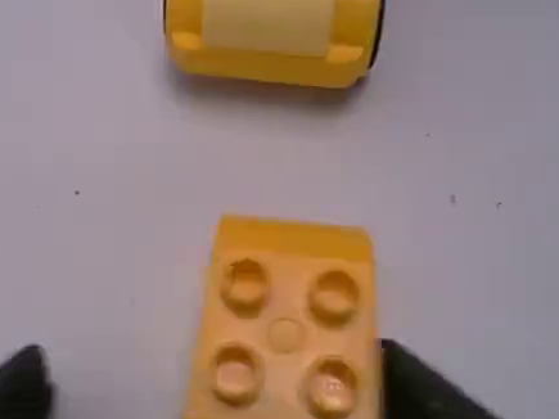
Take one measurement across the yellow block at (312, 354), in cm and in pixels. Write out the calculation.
Real span ≈ 3.1 cm
Opposite edges: (194, 354), (378, 354)
Apparent span = 378 - 194 = 184 px
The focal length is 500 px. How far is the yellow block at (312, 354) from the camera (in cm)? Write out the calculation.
Distance from the camera = focal length × real span / apparent span = 500 × 3.1 / 184 = 8.4 cm
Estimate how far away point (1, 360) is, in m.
0.108
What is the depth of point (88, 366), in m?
0.106
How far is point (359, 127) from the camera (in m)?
0.140
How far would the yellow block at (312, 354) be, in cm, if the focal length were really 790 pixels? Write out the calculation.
Distance from the camera = focal length × real span / apparent span = 790 × 3.1 / 184 = 13.3 cm
